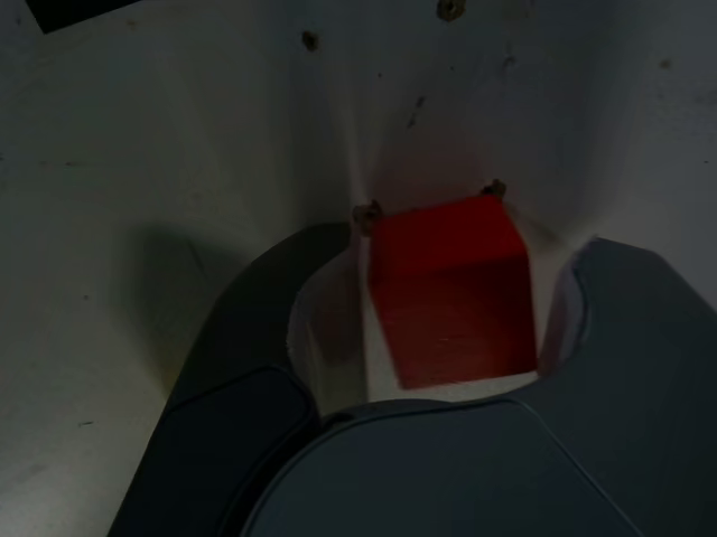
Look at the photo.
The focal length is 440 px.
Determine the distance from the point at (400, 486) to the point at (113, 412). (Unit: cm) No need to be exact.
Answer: Roughly 19 centimeters.
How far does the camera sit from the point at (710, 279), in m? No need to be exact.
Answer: Roughly 0.14 meters.
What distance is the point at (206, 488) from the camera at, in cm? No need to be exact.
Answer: Roughly 6 centimeters.
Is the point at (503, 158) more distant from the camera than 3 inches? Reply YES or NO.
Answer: YES.
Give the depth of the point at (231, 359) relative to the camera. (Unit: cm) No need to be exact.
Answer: Roughly 8 centimeters.
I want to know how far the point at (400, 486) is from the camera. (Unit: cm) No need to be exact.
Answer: Roughly 6 centimeters.
